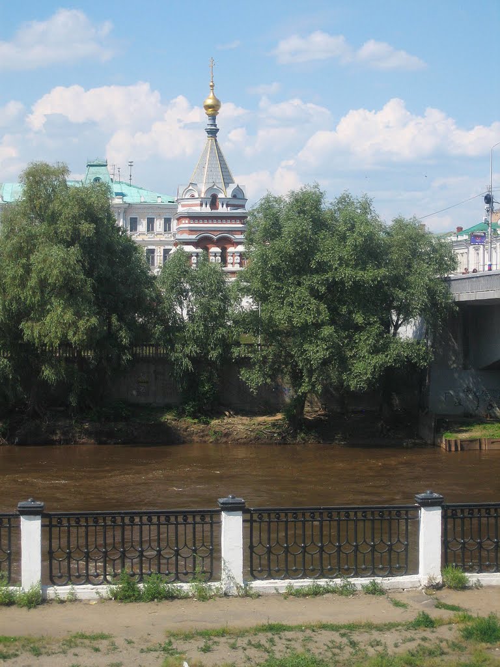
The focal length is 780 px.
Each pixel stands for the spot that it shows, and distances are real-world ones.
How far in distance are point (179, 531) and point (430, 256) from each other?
53.6 feet

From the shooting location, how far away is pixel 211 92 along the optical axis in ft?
174

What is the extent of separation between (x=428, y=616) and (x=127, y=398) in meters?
23.5

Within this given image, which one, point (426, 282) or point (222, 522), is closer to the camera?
point (222, 522)

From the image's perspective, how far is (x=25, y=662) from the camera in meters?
7.04

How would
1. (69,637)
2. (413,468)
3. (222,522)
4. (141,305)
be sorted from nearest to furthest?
(69,637)
(222,522)
(413,468)
(141,305)

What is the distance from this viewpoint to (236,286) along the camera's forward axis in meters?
27.6

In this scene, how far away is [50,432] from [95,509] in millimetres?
10339

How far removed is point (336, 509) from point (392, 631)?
170 cm

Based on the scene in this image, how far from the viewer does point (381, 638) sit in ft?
25.1

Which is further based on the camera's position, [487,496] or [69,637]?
[487,496]

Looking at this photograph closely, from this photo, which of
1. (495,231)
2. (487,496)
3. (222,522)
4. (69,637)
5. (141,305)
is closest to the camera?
(69,637)

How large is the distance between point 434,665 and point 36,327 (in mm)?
20260

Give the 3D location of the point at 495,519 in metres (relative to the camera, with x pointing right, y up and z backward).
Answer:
(3.09, -2.34, -9.77)

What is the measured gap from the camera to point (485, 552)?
507 inches

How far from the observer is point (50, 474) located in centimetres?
2245

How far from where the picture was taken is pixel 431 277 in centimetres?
2719

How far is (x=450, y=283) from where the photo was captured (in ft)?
90.5

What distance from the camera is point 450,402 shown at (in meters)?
29.5

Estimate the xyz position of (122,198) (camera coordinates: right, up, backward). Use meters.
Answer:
(-11.62, 12.27, -70.94)

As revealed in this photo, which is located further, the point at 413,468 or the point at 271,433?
the point at 271,433

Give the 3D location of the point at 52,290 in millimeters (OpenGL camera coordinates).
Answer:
(-6419, 1385, -25250)

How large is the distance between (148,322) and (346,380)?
8061mm
